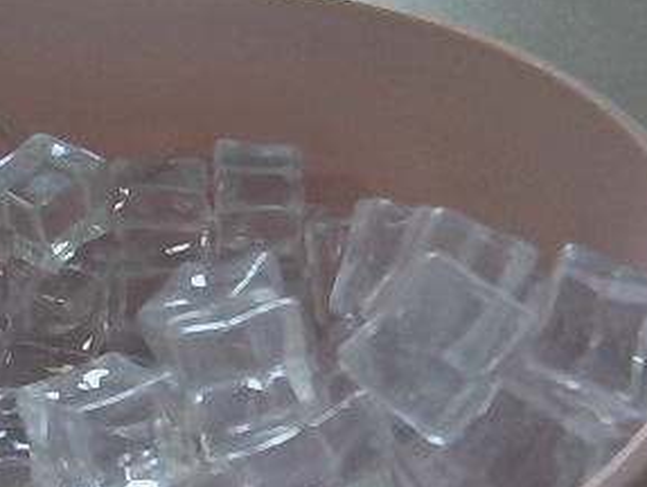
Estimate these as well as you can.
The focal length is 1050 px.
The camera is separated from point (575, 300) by 17.0 centimetres.
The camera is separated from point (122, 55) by 26.0 centimetres.
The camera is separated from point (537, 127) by 22.5 centimetres.
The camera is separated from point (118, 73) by 26.0 centimetres.
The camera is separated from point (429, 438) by 16.2 centimetres.
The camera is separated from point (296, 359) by 18.8 centimetres.
